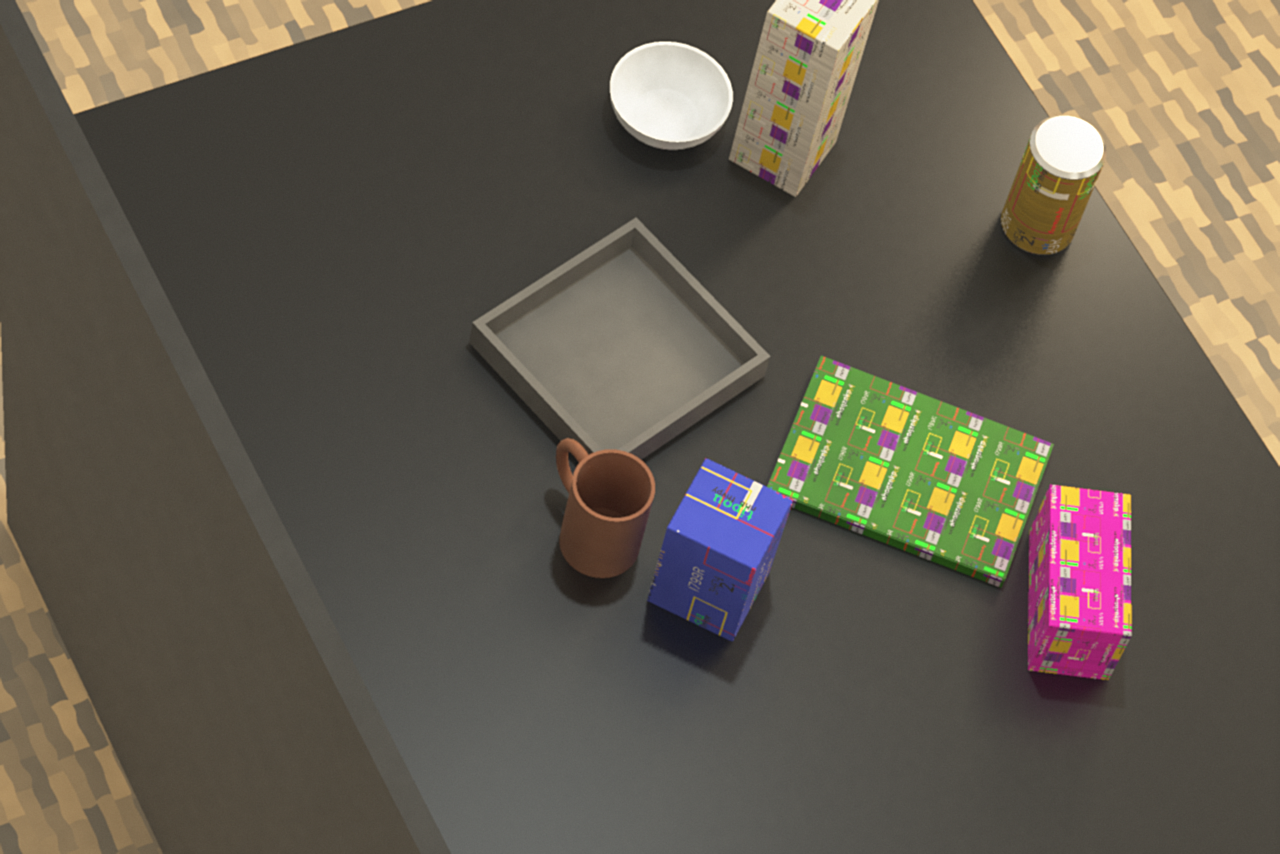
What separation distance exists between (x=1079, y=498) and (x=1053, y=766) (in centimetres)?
21.8

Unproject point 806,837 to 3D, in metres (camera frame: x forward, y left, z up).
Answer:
(2.825, -0.130, -0.320)

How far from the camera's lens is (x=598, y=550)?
2.885m

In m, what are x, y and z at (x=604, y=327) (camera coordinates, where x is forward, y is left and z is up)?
(3.044, 0.030, 0.084)

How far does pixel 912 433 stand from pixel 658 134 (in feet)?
1.186

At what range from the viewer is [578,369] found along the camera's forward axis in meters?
3.019

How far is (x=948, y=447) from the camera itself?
301.6cm

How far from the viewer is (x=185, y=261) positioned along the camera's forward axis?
3028 millimetres

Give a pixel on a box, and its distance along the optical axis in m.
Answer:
(1079,582), 2.888 m

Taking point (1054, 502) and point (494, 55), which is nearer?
point (1054, 502)

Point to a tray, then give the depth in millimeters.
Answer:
(619, 346), 3037 millimeters

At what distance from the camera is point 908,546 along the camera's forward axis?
9.730ft

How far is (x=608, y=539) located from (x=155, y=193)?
515mm

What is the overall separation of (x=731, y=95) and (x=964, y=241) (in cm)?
23.8

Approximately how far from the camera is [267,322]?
3007mm

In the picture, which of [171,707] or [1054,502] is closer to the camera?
[1054,502]

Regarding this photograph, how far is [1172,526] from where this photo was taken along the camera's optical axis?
9.906ft

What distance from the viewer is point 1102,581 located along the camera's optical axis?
2892 mm
